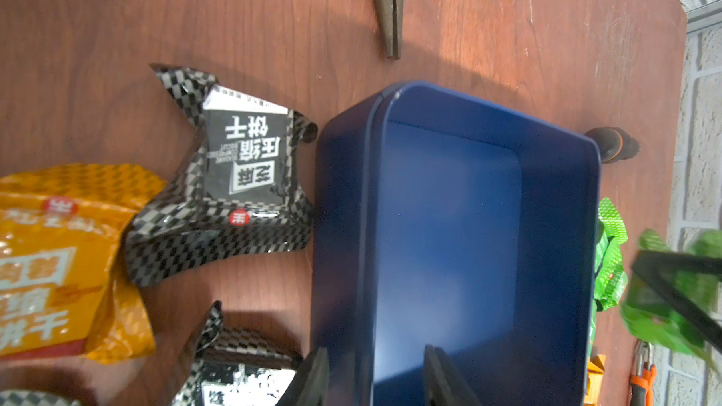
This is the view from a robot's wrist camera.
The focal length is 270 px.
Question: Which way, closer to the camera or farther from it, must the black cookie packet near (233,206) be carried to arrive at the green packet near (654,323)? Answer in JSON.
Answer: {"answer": "farther"}

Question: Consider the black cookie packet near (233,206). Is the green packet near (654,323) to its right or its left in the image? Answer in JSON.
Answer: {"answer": "right"}

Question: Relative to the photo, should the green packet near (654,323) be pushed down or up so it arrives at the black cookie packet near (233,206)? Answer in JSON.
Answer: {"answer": "up"}

